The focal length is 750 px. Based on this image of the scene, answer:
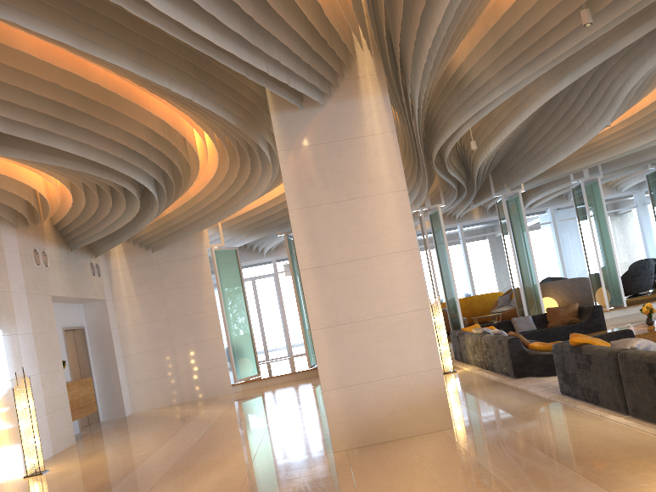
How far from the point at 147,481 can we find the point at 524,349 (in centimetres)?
518

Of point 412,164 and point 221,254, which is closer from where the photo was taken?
point 412,164

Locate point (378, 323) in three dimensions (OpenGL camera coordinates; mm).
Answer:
(514, -795, -7669)

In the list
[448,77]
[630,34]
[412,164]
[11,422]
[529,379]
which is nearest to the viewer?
[630,34]

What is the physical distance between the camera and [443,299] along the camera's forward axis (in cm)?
2498

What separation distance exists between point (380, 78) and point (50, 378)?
794cm

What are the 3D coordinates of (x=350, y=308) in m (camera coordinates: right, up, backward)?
(0.24, -0.64, -7.68)

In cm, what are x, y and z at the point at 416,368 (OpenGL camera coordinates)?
(90, -126, -763)

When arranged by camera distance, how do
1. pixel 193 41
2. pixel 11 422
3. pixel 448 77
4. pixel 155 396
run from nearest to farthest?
pixel 193 41, pixel 448 77, pixel 11 422, pixel 155 396

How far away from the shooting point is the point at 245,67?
6.53m

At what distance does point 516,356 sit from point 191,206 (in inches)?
276

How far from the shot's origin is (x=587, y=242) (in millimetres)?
18327

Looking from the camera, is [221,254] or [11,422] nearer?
[11,422]

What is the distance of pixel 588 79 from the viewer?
10064mm

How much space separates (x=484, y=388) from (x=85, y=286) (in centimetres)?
895

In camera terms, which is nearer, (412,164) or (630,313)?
(412,164)

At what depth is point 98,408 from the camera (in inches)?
650

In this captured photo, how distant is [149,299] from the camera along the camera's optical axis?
17.5m

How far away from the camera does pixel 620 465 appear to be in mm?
4997

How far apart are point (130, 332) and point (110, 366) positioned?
963mm

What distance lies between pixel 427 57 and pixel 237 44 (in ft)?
7.58

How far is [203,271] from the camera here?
690 inches

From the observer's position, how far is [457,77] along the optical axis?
9036 millimetres
